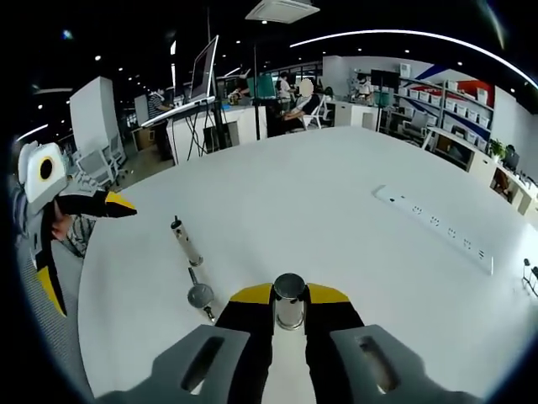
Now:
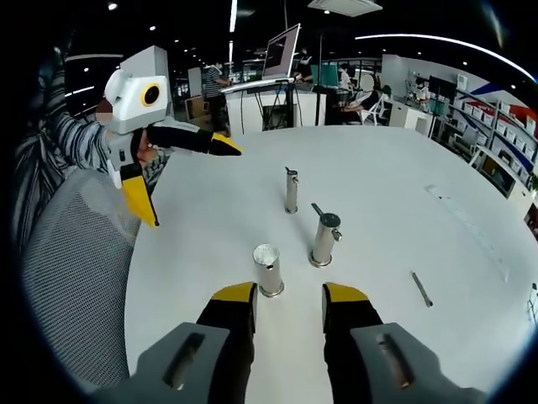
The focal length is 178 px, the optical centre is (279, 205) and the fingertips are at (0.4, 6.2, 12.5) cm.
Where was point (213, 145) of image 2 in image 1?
[108, 207]
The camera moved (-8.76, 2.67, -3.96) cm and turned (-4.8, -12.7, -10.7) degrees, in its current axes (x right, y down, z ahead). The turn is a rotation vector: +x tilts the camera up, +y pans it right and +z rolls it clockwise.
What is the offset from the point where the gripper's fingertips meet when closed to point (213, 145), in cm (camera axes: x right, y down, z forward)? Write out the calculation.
In image 1: (108, 207)
Lens distortion: too large to triangulate
Depth ≈ 21.6 cm
Right of the camera ≈ -8.9 cm
Down from the camera ≈ -8.1 cm
From the fingertips = (right, down, depth) - fingertips = (-8.9, -8.1, 21.6) - (0.4, 6.2, 12.5) = (-9.3, -14.3, 9.1) cm
Between the fingers? no
